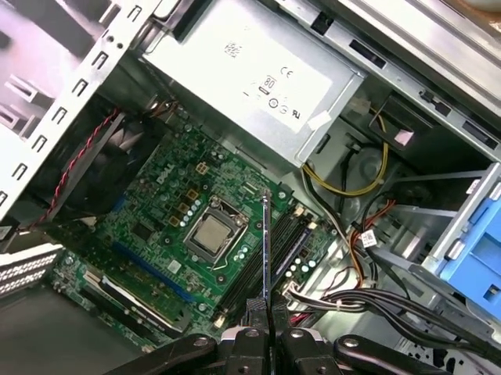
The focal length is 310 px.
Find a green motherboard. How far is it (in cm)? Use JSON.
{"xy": [166, 267], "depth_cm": 35.3}
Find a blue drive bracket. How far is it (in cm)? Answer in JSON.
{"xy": [473, 273], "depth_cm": 19.8}
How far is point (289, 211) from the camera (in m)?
0.344
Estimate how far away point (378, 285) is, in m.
0.315
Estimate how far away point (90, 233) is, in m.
0.333
